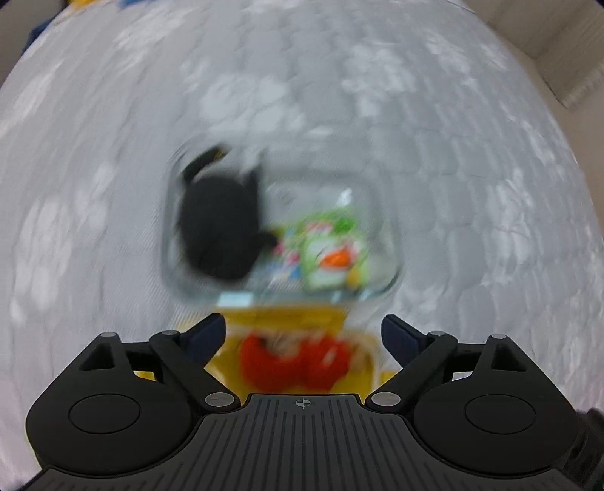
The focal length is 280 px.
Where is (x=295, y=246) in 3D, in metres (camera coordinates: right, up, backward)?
(-0.006, 0.002, -0.240)

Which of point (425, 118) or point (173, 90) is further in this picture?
point (425, 118)

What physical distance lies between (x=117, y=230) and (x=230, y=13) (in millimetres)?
426

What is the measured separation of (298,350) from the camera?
0.197m

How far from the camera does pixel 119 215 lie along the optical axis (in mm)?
229

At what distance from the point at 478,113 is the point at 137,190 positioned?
0.538 metres

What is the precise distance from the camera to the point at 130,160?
246 mm

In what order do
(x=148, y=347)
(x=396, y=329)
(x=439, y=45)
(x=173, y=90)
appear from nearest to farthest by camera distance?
(x=148, y=347) → (x=396, y=329) → (x=173, y=90) → (x=439, y=45)

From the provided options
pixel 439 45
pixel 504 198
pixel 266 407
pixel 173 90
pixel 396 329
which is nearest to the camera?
pixel 266 407

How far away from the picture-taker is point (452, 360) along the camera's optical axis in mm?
81

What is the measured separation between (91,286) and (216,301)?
4.80 inches

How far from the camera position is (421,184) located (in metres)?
0.309

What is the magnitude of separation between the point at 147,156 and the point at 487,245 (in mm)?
413

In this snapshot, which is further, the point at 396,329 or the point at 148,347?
the point at 396,329

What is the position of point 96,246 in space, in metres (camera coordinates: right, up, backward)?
(-0.193, 0.003, -0.215)

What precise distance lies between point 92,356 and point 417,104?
45.2cm

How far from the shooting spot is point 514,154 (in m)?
0.386

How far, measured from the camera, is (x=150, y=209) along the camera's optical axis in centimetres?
23.7

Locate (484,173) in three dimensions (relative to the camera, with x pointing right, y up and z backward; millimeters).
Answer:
(271, 111, -345)

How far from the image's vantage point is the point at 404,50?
409 mm

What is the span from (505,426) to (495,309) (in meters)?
0.311

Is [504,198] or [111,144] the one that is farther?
[504,198]

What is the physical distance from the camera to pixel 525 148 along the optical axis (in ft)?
1.329
